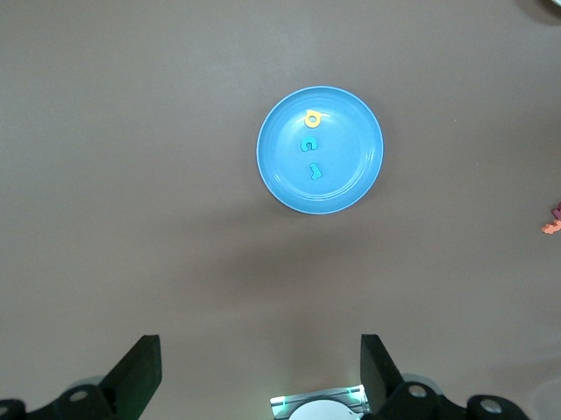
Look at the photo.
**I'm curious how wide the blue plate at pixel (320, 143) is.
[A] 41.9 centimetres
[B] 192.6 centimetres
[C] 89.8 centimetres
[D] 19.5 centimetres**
D

